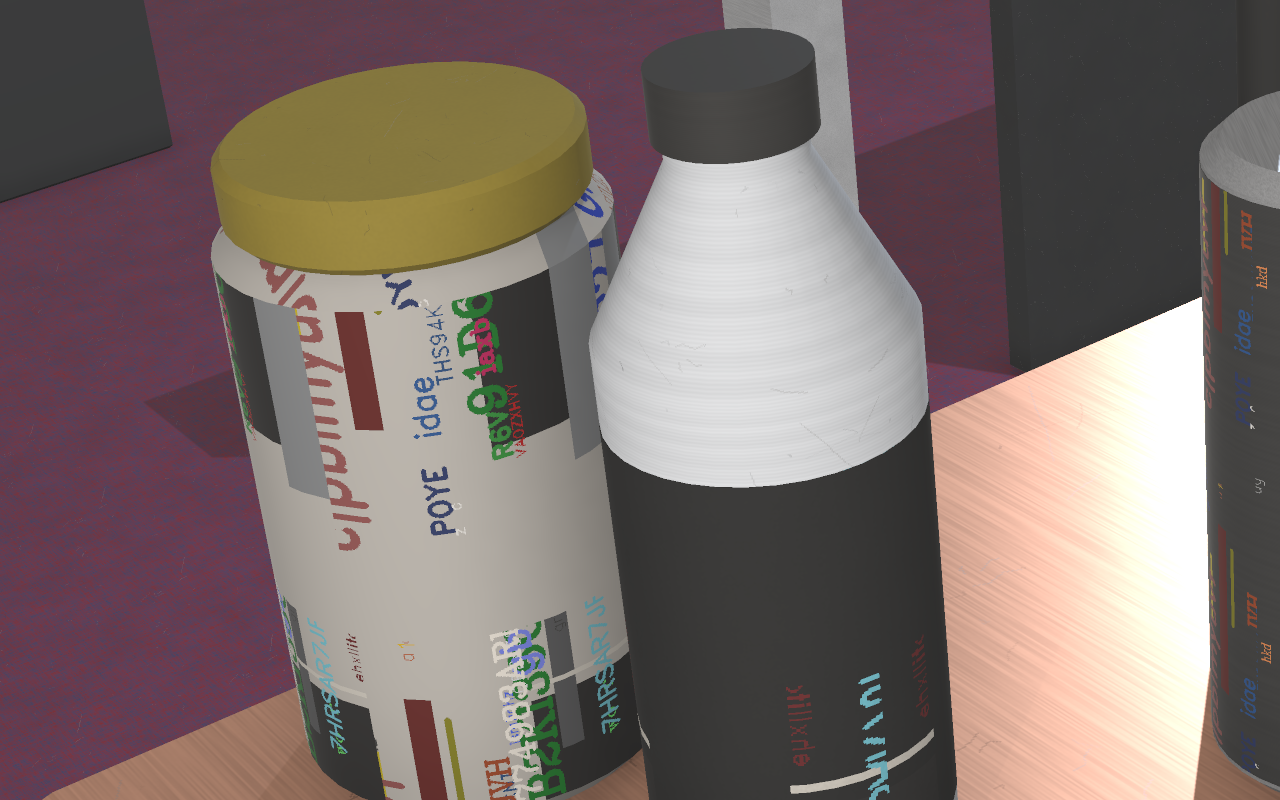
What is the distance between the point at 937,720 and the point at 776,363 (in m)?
0.088

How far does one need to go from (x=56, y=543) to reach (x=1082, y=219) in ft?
3.346

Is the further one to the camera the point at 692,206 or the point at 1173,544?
the point at 1173,544

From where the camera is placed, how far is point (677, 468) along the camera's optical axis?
495mm

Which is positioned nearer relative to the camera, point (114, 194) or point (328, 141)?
point (328, 141)

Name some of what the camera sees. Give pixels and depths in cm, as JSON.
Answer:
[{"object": "jar", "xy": [432, 425], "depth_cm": 53.6}]

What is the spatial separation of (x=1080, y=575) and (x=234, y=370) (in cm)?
20.2

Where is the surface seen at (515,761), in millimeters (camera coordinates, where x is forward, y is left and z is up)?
(572, 25, -73)

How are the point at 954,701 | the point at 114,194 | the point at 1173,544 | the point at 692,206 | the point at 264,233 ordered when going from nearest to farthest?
the point at 692,206 < the point at 264,233 < the point at 954,701 < the point at 1173,544 < the point at 114,194

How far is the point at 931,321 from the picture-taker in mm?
2883

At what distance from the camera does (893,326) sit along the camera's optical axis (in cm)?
49.5

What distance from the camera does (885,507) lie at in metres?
0.502

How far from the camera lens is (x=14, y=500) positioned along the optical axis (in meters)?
2.761

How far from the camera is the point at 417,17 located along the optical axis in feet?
12.721

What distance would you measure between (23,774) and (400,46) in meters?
1.655

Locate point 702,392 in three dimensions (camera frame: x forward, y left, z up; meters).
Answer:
(0.486, -0.011, 0.001)

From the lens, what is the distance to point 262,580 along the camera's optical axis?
257.0 centimetres

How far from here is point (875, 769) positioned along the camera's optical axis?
0.523 metres
